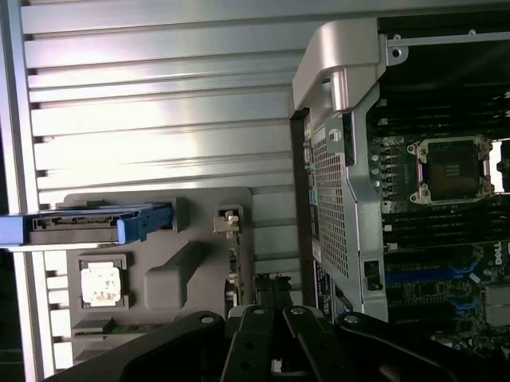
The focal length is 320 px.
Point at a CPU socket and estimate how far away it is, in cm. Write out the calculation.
Location: (454, 166)
Edge pixels: (416, 173), (490, 168)
Apparent size = sqrt((490 - 416)**2 + (173 - 168)**2) = 74 px
Physical size ~ 8.3 cm
Depth = focal length * physical size / apparent size = 320 * 8.3 / 74 = 35.9 cm
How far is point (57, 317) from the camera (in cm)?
37.1
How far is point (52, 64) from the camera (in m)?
0.365
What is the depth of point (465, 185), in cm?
35.4
